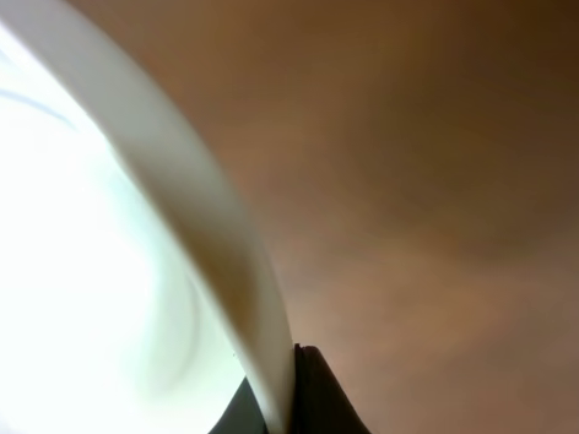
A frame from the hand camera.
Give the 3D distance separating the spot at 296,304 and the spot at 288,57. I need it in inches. 8.1 inches.
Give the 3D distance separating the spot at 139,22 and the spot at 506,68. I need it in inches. 12.9 inches.
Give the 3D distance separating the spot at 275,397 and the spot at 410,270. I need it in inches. 9.7 inches.
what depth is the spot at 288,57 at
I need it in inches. 13.1 inches.
